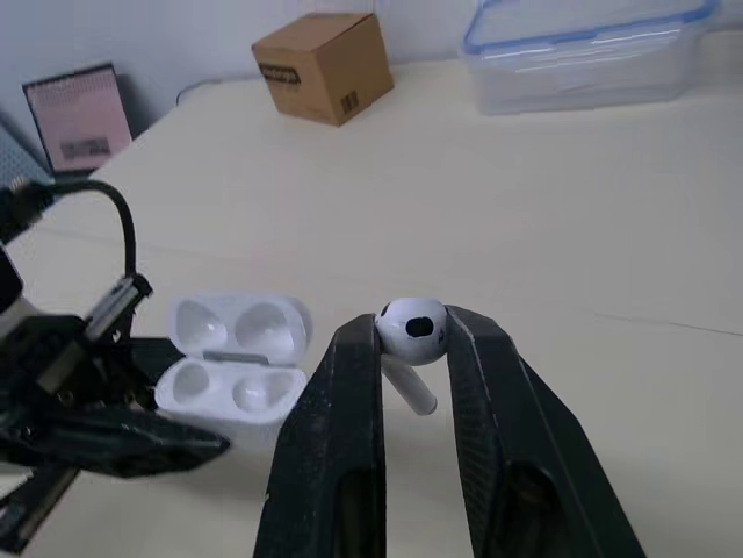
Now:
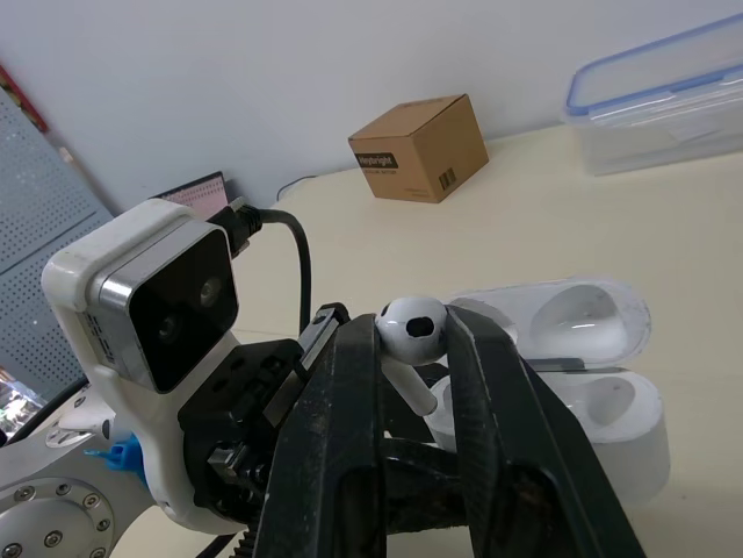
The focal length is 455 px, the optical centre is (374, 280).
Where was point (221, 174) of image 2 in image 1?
[112, 67]
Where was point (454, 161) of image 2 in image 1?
[358, 83]
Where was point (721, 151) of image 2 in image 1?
[588, 105]
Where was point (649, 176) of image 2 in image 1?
[528, 121]
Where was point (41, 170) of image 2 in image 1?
out of view
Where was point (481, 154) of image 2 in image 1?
[386, 78]
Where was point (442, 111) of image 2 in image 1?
[348, 29]
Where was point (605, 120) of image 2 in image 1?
[494, 62]
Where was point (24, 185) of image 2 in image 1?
out of view
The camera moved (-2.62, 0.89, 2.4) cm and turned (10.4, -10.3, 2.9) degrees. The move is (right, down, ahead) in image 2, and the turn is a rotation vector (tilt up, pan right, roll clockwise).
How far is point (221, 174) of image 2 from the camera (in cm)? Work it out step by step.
In image 1: (112, 67)
Lens distortion: small
With the camera's turn undone = (112, 67) rotated by (-10.4, 10.3, -2.9) degrees = (216, 183)
Shift in y = 183 - 174 = 9 px, too small to triangulate
Depth by eye ~ 98.6 cm
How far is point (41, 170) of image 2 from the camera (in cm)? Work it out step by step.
In image 1: out of view, so can't triangulate
Depth by eye ~ 123.6 cm
